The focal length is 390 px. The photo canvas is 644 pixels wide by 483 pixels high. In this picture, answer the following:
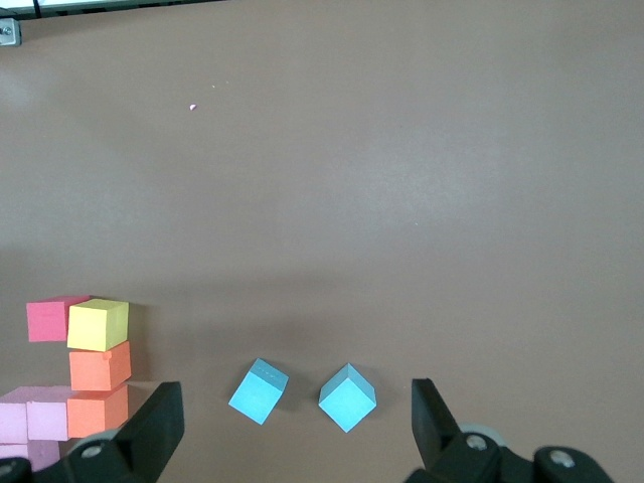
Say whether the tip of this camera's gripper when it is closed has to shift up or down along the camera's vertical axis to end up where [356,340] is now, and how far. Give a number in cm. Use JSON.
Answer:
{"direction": "down", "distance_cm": 9.3}

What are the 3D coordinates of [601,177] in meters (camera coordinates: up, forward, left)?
(0.098, 0.576, -0.414)

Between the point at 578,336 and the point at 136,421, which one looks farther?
the point at 578,336

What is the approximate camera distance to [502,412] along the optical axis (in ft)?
1.98

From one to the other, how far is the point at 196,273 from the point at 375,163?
1.087 feet

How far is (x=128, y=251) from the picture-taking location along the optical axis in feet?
2.06

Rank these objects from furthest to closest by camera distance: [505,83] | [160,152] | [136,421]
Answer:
[160,152] → [505,83] → [136,421]

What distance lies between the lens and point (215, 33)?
0.60 metres

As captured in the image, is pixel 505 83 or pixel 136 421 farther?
pixel 505 83

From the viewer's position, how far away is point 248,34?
0.60 meters

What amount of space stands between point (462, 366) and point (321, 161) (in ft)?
1.27

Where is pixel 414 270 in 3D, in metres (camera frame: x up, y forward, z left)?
(-0.041, 0.601, -0.139)

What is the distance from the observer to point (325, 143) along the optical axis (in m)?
0.60

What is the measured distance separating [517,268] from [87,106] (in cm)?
72.5

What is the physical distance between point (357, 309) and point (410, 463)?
10.31 inches

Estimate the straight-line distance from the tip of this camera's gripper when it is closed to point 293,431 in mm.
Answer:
524

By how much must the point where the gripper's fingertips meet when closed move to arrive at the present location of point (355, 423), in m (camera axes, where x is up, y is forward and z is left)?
(-0.201, 0.397, -0.056)

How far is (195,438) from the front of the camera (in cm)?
63.7

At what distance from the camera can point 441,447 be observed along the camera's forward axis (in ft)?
0.38

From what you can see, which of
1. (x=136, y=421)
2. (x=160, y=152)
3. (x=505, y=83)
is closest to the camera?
(x=136, y=421)

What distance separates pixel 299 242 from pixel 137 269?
0.882ft

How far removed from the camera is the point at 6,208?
2.089 ft

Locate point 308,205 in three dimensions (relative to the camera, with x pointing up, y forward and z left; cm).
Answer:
(5.8, 60.7, 2.4)

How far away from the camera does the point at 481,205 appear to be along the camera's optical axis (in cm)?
59.0

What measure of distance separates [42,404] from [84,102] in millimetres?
474

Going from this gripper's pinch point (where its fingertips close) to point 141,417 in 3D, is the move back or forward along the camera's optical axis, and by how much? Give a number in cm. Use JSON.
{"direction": "back", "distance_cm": 4.3}
